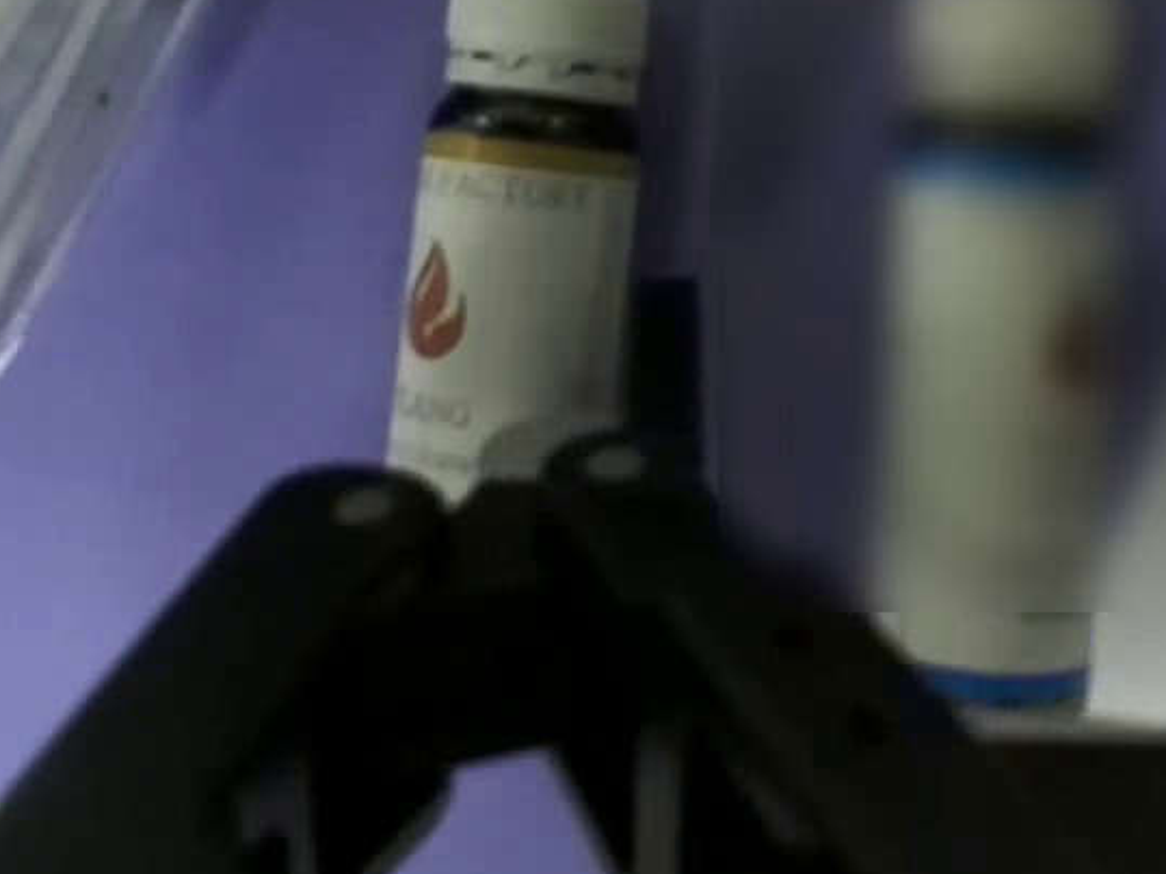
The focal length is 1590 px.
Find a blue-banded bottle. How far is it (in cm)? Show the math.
Pixel: (1000, 349)
Edge pixels: (883, 326), (1110, 337)
Size in the image = sqrt((1110 - 883)^2 + (337 - 326)^2) = 227 px
Actual size ≈ 2.3 cm
Depth = focal length * actual size / size in the image = 1590 * 2.3 / 227 = 16.1 cm
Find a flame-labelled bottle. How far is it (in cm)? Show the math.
Pixel: (522, 241)
Edge pixels: (411, 219), (635, 243)
Size in the image = sqrt((635 - 411)^2 + (243 - 219)^2) = 225 px
Actual size ≈ 2.3 cm
Depth = focal length * actual size / size in the image = 1590 * 2.3 / 225 = 16.3 cm
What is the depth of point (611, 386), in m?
0.17
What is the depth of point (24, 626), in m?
0.19
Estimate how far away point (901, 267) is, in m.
0.16
